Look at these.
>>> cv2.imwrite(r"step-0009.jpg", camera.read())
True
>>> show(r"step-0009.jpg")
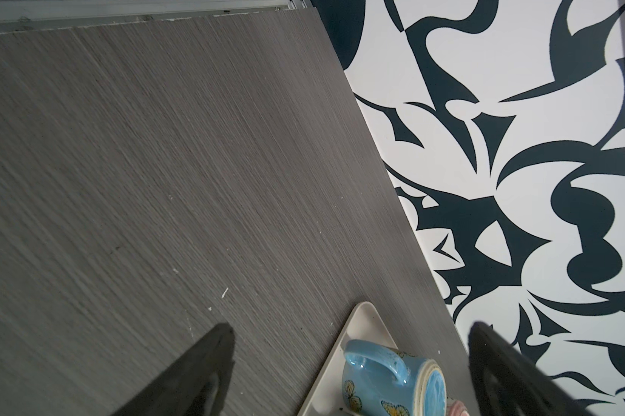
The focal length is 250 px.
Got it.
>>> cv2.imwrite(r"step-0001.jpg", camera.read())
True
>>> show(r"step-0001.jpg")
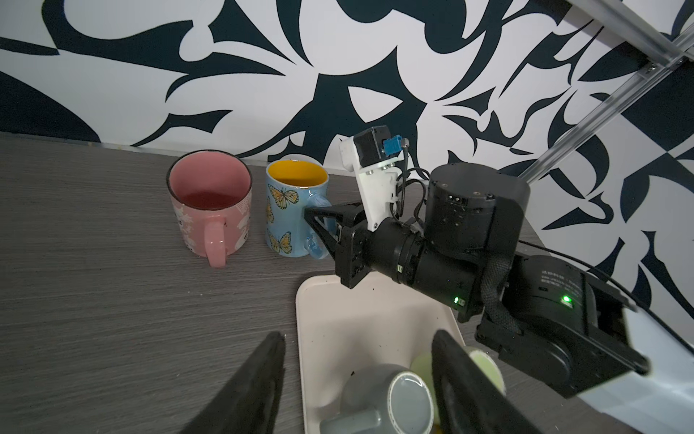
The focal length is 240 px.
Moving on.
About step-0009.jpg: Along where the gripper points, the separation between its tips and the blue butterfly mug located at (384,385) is 11 centimeters.
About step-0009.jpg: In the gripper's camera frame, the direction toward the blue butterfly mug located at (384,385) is down.
